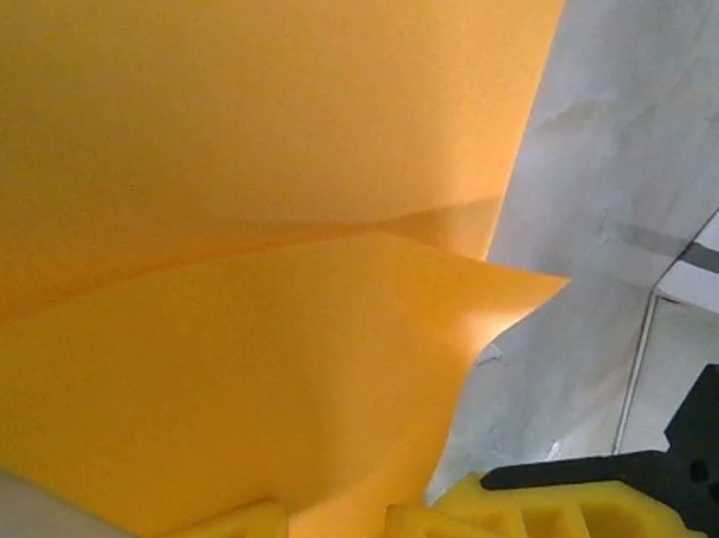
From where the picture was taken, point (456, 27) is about 8.7 cm away.
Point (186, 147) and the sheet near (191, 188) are 0.4 cm apart.
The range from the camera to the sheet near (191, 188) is 6.4 cm.
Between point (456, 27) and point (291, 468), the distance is 6.2 cm.
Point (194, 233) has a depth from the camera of 6.6 cm.
